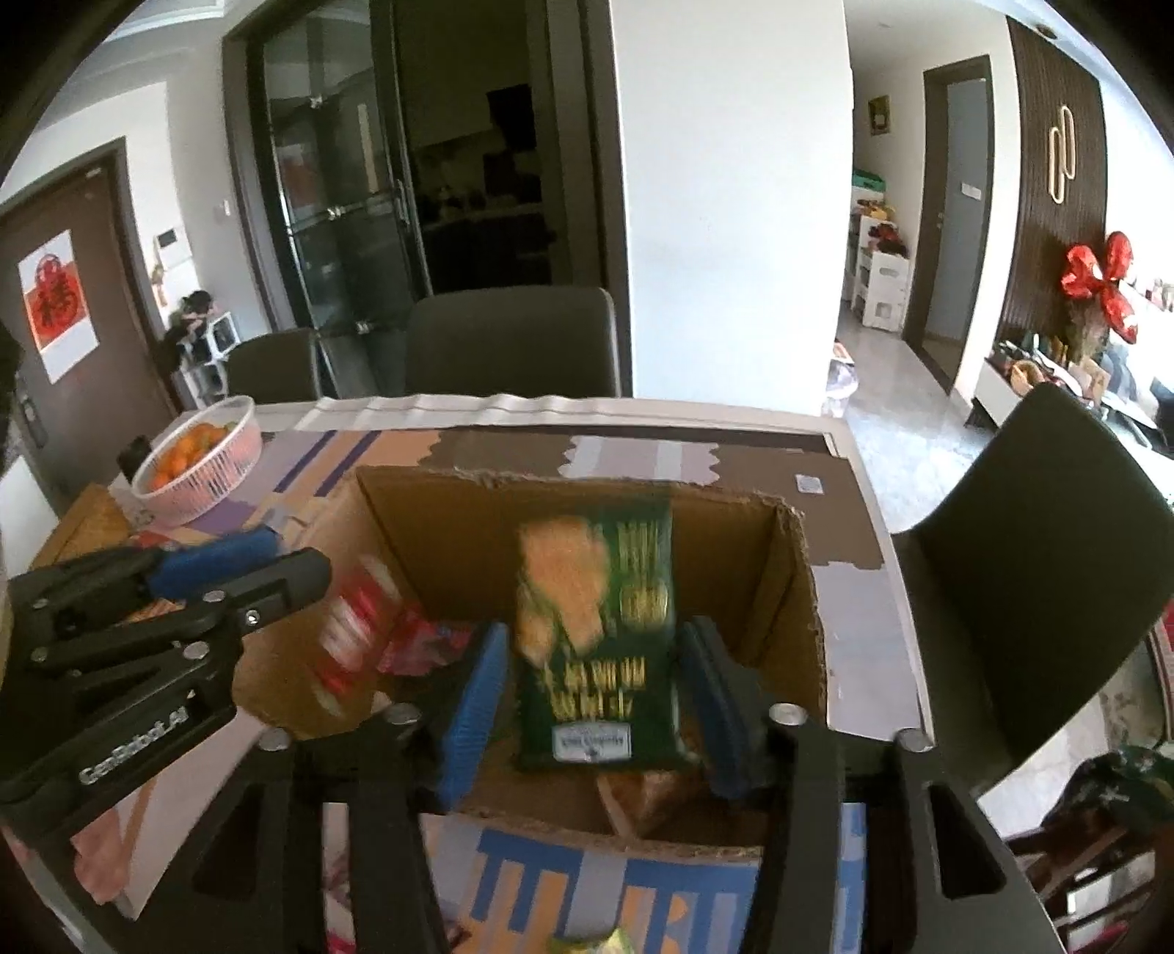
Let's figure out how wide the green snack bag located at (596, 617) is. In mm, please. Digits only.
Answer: 40
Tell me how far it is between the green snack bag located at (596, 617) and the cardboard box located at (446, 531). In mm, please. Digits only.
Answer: 158
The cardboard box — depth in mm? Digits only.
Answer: 244
